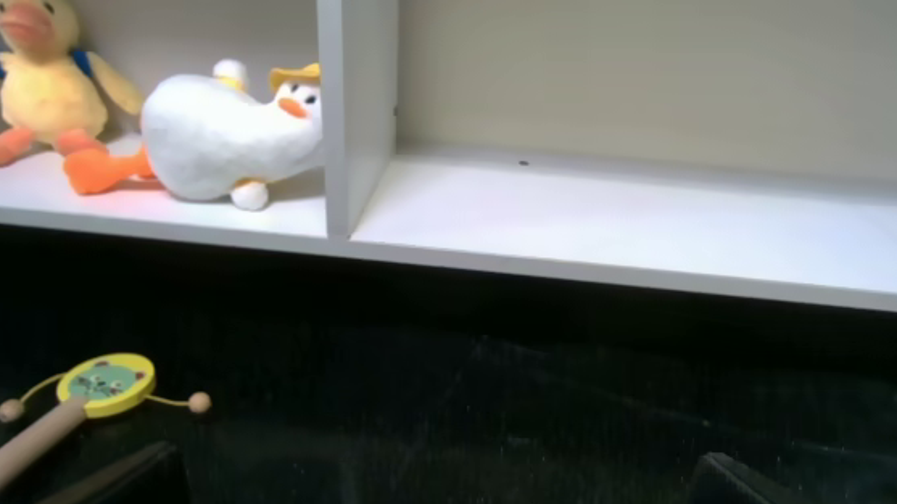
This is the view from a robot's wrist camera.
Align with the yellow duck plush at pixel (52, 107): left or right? left
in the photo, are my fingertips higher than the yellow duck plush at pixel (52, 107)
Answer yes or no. no
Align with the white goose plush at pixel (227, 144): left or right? left
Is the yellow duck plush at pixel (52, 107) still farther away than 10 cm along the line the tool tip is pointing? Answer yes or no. yes
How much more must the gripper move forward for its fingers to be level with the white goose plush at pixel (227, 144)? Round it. 0.25 m
